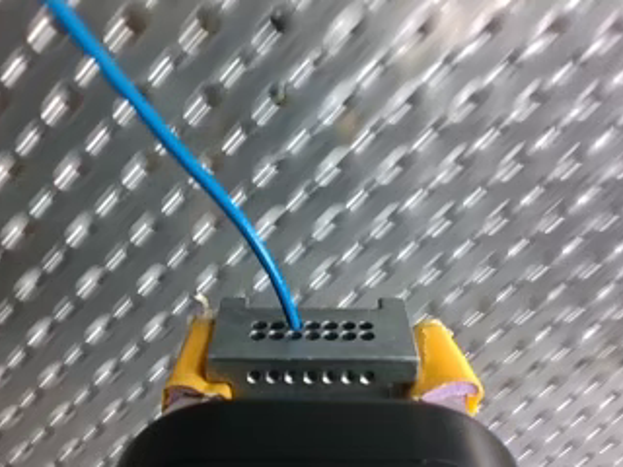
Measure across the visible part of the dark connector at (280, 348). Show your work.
True span ≈ 4.2 cm
Endpoints: (207, 348), (415, 348)
Span in the image = 415 − 207 = 208 px
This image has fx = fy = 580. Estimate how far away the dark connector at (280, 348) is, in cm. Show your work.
Distance = focal length × true span / span in the image = 580 × 4.2 / 208 = 11.7 cm
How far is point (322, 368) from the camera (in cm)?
11.6
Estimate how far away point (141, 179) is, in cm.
18.3
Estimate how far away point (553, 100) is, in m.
0.18
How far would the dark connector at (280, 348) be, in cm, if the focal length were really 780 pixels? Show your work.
Distance = focal length × true span / span in the image = 780 × 4.2 / 208 = 15.8 cm
